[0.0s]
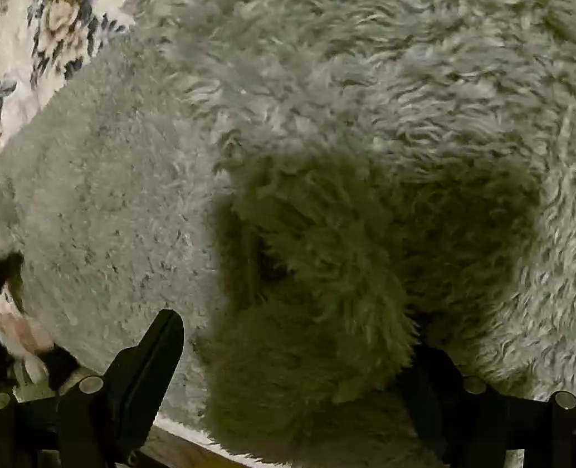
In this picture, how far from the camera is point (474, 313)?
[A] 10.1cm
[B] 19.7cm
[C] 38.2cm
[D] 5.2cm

A

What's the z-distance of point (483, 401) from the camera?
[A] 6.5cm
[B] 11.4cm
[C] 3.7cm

A

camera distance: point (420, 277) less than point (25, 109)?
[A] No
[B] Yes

B

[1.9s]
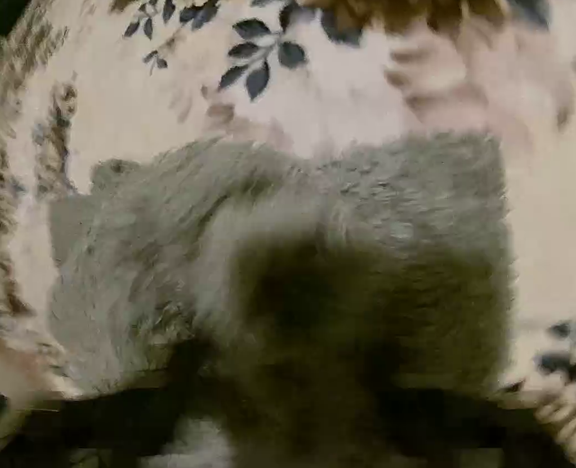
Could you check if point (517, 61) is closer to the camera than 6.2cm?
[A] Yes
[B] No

B

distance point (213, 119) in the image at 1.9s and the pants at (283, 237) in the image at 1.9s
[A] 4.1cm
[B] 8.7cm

B

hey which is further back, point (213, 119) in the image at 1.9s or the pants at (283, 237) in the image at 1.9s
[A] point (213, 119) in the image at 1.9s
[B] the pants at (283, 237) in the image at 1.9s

A

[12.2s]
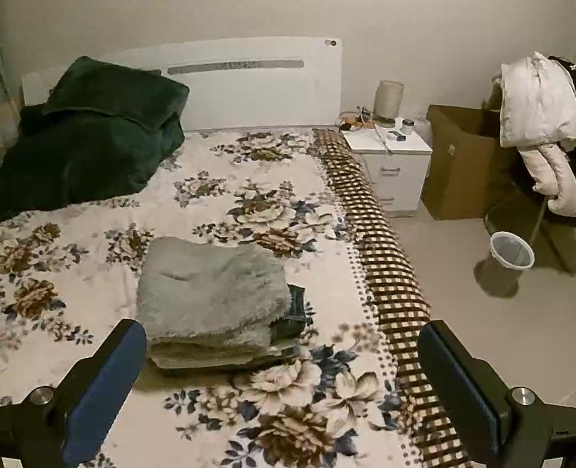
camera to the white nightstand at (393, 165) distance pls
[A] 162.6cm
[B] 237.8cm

A

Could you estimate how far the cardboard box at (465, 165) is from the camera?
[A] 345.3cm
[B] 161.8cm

B

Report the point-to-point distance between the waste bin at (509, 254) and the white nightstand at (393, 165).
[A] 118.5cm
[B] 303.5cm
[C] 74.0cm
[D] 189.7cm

C

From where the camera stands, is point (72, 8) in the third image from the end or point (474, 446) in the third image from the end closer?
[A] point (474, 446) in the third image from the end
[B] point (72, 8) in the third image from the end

A

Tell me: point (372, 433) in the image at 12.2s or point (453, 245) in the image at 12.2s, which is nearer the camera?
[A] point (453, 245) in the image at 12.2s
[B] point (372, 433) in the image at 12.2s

B

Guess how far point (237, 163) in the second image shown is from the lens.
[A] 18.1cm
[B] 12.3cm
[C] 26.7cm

A

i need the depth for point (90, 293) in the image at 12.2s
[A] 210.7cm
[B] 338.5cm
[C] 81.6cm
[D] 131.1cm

C

